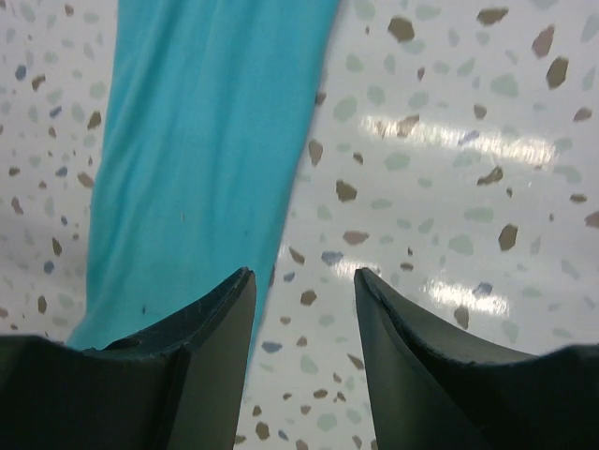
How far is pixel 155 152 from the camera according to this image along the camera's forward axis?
1.090 ft

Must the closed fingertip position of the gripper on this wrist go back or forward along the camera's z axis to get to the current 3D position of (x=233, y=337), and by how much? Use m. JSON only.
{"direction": "back", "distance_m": 0.043}

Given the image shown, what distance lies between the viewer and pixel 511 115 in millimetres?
264

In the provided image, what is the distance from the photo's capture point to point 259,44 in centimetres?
29.7

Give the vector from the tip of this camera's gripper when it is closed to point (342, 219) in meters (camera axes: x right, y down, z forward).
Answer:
(0.030, -0.027, 0.156)

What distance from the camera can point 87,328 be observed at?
1.228 feet

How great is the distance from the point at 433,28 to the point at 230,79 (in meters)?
0.163

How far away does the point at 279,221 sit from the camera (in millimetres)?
317

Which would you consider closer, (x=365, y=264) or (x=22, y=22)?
(x=365, y=264)

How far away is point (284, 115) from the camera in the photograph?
301 millimetres

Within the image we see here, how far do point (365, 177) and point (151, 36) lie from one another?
0.223 metres

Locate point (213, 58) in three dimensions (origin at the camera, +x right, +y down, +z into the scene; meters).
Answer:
(-0.078, -0.145, 0.308)

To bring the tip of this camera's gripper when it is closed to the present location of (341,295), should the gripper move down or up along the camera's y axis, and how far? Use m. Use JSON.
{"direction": "down", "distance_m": 0.037}

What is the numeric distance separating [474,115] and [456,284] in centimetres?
12.9

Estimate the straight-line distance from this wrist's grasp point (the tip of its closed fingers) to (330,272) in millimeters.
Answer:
167

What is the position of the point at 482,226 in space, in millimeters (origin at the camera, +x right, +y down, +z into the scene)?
(134, -3, 280)

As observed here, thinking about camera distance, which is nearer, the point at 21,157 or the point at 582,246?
the point at 582,246

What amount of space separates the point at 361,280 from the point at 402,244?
173mm

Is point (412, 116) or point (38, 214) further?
point (38, 214)

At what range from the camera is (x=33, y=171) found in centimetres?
37.4

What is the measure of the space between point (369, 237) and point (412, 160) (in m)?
0.069

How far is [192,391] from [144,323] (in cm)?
33.1

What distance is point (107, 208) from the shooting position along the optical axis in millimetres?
354

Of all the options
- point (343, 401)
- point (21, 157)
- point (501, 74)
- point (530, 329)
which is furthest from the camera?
point (21, 157)

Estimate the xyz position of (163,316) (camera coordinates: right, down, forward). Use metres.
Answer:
(-0.140, 0.083, 0.357)

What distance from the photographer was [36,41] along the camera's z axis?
0.349 m

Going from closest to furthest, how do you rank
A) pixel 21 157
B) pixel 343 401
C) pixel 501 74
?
1. pixel 501 74
2. pixel 343 401
3. pixel 21 157
